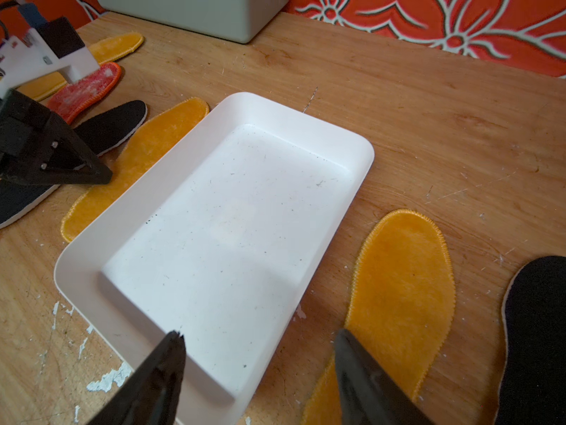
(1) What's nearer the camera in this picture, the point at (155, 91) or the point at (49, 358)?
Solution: The point at (49, 358)
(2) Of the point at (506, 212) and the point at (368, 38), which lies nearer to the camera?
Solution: The point at (506, 212)
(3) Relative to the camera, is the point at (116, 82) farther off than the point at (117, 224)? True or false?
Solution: True
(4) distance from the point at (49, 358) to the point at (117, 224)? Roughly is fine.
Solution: 5 in
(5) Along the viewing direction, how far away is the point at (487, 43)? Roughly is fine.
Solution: 17 in
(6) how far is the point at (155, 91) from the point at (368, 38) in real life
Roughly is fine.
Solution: 16 in
